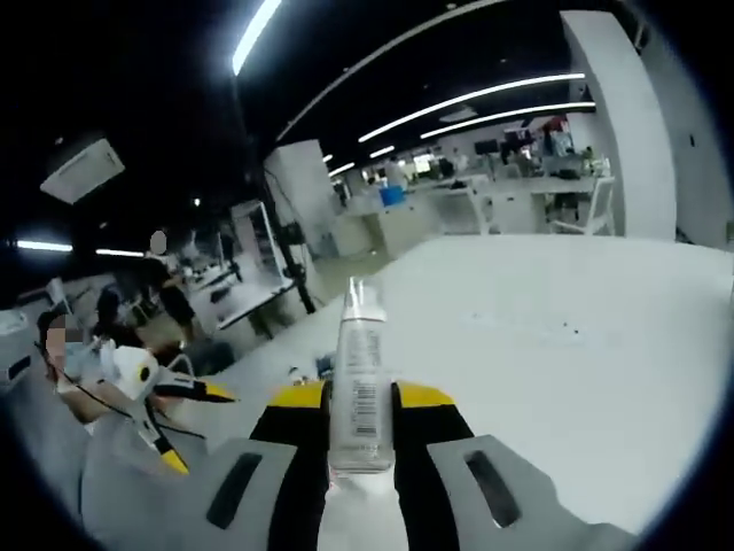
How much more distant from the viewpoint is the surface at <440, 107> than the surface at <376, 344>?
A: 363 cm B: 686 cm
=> A
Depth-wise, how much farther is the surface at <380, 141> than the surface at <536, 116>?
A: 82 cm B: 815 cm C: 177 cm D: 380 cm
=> C
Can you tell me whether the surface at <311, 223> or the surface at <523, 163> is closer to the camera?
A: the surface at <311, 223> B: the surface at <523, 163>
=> B
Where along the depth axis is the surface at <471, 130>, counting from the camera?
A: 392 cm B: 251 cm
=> A
